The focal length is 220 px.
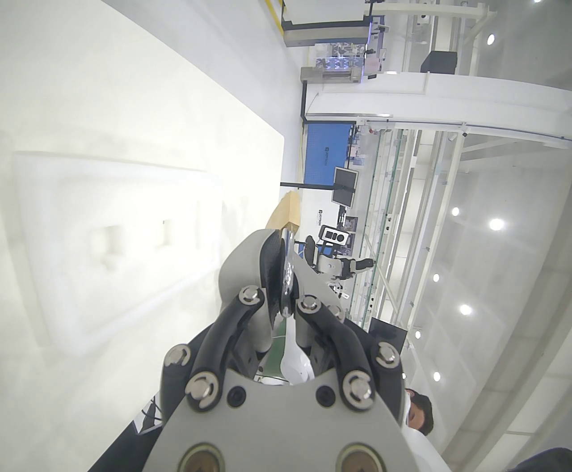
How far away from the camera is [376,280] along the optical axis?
5.689 meters

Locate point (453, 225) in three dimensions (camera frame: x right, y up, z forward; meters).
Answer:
(3.623, 0.324, 4.302)

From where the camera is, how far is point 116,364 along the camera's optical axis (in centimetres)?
31.1

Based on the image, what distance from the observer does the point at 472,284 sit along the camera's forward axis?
3.717 metres

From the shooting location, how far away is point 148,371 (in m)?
0.380

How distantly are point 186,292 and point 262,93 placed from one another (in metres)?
2.704

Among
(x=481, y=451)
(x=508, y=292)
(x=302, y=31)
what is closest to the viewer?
(x=302, y=31)

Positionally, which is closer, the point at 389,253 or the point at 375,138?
the point at 375,138

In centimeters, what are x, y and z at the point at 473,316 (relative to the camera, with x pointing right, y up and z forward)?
(345.6, -134.3, 360.7)

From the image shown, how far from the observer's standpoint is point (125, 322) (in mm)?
269

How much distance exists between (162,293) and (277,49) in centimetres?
340.9

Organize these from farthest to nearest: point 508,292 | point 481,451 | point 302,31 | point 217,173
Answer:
point 481,451 → point 508,292 → point 302,31 → point 217,173

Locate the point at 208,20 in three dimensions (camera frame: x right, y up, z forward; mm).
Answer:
(-496, 1553, 1406)

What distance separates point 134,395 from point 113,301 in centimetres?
22.3

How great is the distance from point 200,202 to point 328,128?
14.072 ft

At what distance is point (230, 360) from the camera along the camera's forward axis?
0.069m

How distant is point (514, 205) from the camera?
296.6 centimetres

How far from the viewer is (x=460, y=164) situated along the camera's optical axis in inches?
164.39

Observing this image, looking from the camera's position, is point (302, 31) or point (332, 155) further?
point (332, 155)

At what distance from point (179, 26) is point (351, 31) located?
226.2 cm

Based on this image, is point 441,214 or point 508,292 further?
point 441,214

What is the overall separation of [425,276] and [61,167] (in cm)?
594.3

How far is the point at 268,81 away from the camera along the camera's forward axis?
2525 millimetres
